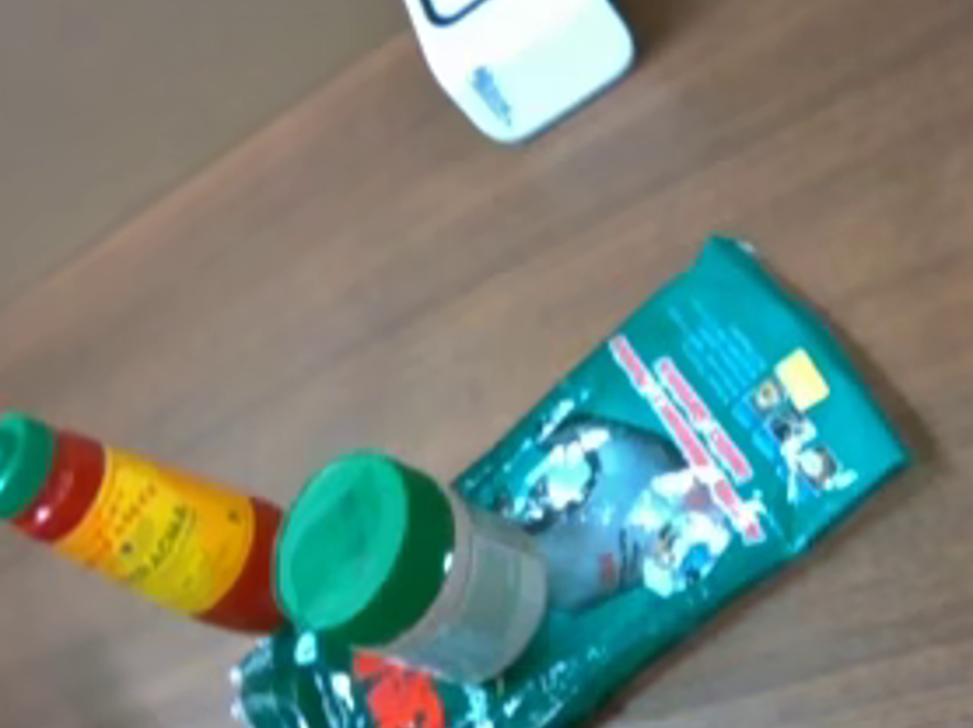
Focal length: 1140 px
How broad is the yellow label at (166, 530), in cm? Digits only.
6.5
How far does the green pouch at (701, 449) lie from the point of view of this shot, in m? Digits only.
0.411
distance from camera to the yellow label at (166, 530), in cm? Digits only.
45.9
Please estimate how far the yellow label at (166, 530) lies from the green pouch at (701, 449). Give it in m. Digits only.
0.220
